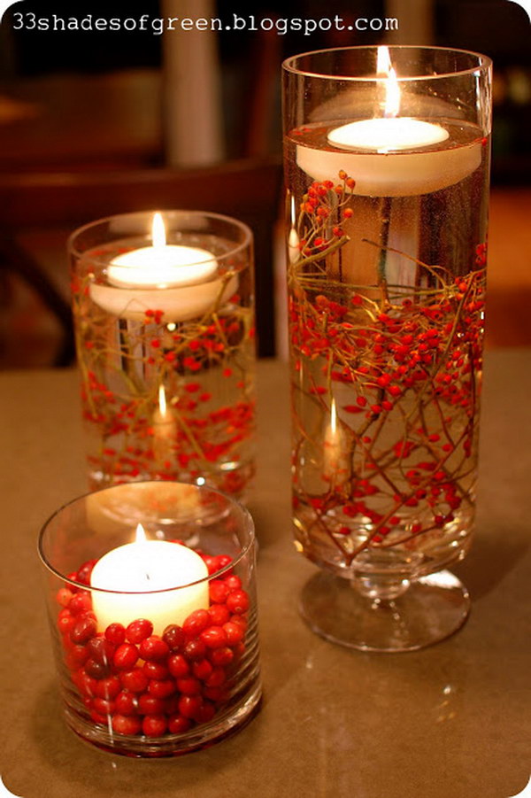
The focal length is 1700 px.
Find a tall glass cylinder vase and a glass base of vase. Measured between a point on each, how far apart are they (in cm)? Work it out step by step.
Tall glass cylinder vase: pixel (386, 330), depth ≈ 77.6 cm
Glass base of vase: pixel (386, 615), depth ≈ 87.2 cm
Offset in the image plane ≈ 14.2 cm
Depth offset = 87.2 − 77.6 = 9.6 cm
Total distance = √(offset in the image plane² + depth offset²) = √(14.2² + 9.6²) = 17.1 cm
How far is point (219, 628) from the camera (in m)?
0.764
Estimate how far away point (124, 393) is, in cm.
89.1
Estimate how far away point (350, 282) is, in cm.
77.6
